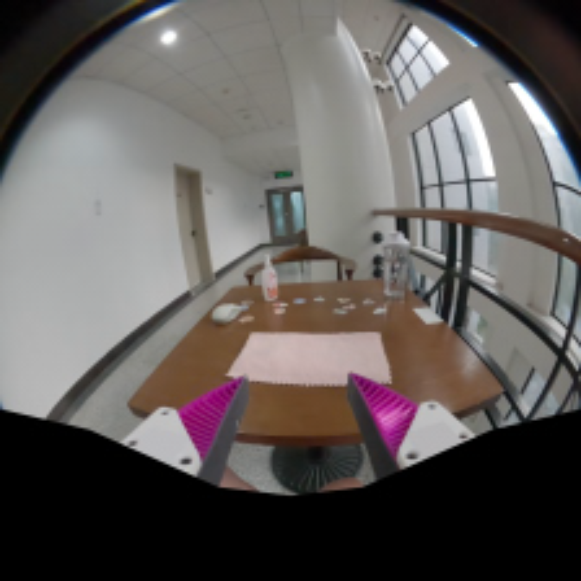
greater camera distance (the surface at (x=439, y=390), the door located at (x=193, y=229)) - The door located at (x=193, y=229).
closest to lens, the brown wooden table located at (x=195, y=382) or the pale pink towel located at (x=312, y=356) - The brown wooden table.
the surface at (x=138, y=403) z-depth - 30.8 cm.
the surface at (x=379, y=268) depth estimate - 174.7 cm.
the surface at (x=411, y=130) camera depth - 433.1 cm.
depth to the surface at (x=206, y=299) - 332.5 cm.
